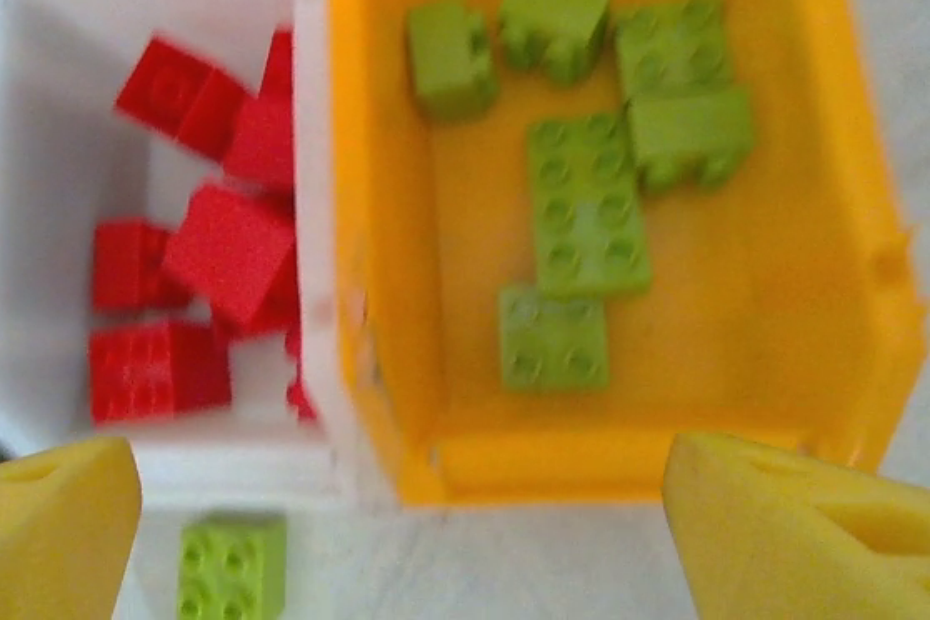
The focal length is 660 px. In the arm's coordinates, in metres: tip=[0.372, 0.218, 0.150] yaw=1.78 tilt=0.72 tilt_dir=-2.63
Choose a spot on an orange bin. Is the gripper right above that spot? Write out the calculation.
Orange bin: at (847, 154)
Spot straight below the gripper: (489, 420)
Error right in the picture ≈ 0.082 m
Error up in the picture ≈ 0.056 m
Picture right, in the arm's axes = (cos(yaw), sin(yaw)) = (cos(1.78), sin(1.78)) = (-0.208, 0.978)
Picture up, in the arm's axes = (-sin(yaw), cos(yaw)) = (-0.978, -0.208)
Move = error right × picture right + error up × picture up = 0.082 × (-0.208, 0.978) + 0.056 × (-0.978, -0.208) = (-0.072, 0.069) m
New position = tip + move = (0.372, 0.218) + (-0.072, 0.069) = (0.300, 0.287) m
Distance to move = √((-0.072)² + 0.069²) = 0.100 m
Lined up (within 0.02 m)? 0.100 ≥ 0.02, so no
